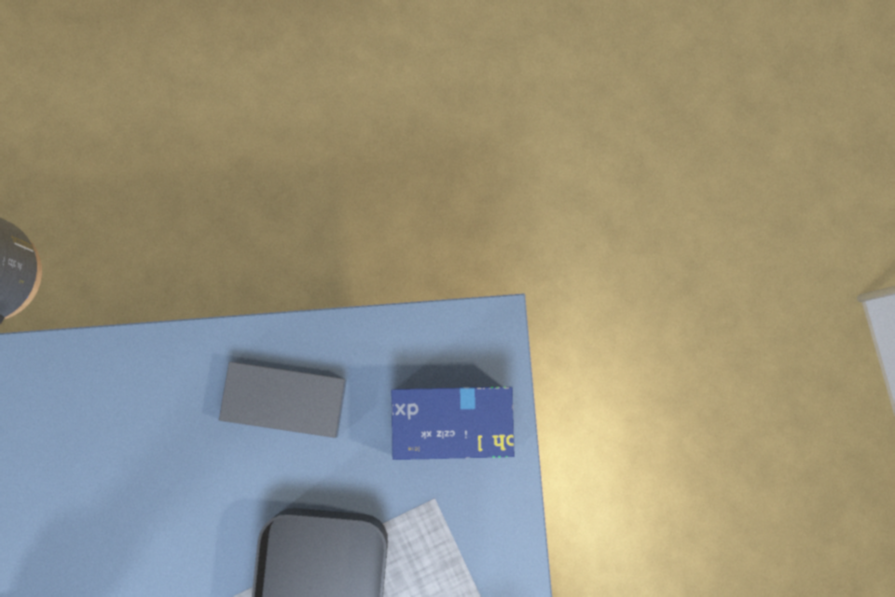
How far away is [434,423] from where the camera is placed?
0.904 metres

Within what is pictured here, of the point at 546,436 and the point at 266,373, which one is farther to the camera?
the point at 546,436

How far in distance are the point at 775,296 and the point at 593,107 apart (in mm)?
495

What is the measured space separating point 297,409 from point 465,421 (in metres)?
0.170

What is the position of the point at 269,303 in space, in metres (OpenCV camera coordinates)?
(-0.327, 0.009, 1.771)

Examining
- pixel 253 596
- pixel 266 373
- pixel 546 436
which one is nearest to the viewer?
pixel 253 596

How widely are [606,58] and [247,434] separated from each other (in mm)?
1177

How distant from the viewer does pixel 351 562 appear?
95.7 centimetres

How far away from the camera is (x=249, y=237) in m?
1.784

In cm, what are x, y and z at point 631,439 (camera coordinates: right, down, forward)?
(33.9, 26.0, 176.9)

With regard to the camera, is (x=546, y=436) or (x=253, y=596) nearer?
(x=253, y=596)

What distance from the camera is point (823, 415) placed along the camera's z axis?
178.8 centimetres

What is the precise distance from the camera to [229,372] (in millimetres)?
949

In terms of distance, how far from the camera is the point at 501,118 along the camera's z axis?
5.996 feet

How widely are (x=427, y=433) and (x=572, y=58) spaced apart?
1142 mm

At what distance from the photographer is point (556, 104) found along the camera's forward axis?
1.835 m

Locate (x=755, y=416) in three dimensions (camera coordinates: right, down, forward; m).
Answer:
(0.571, 0.219, 1.783)

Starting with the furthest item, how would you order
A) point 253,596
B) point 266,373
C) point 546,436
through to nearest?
point 546,436
point 266,373
point 253,596

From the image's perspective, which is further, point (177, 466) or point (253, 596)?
point (177, 466)

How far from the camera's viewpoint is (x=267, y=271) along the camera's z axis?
1.778 meters

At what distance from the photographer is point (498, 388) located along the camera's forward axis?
35.81 inches

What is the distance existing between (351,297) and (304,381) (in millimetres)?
833

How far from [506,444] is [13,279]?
45.1cm
